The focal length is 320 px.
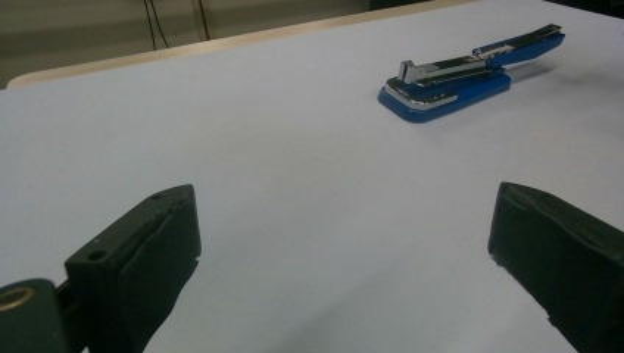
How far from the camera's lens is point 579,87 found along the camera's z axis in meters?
0.32

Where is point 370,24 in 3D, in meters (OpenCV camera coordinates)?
(0.082, -0.216, 0.451)

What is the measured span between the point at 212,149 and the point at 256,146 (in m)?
0.03

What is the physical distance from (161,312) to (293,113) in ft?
0.75

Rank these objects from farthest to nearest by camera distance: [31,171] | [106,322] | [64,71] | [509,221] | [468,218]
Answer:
[64,71]
[31,171]
[468,218]
[509,221]
[106,322]

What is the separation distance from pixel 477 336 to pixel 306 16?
66.85 inches

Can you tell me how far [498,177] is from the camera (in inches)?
8.78

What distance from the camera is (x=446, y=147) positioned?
247 mm

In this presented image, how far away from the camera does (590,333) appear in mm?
64

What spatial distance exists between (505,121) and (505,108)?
0.02 meters

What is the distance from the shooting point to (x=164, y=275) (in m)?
0.07

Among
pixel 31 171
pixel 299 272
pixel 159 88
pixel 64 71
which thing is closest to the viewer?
pixel 299 272

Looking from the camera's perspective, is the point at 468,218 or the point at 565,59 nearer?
the point at 468,218

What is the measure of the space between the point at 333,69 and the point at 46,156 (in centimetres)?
26.9

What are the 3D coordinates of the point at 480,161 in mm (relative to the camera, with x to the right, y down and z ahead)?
(125, -12, 236)

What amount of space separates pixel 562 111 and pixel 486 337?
245 mm

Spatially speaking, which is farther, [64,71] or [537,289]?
[64,71]

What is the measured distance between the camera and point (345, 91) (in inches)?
12.27

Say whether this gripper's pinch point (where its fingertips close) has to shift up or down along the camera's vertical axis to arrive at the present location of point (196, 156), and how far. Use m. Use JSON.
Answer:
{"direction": "up", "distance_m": 0.023}

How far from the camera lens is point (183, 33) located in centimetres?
132.9

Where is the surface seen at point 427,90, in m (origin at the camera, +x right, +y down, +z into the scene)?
(0.101, -0.076, 0.279)

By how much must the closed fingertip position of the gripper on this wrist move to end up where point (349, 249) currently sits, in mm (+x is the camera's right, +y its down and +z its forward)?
(11, 34, 67)

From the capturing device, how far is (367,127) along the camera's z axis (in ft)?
0.88

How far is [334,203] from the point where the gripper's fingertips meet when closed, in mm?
92

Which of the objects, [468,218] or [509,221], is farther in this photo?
[468,218]

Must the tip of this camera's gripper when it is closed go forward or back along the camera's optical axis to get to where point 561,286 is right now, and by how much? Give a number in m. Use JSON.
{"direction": "back", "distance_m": 0.043}

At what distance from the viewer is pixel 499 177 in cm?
22.3
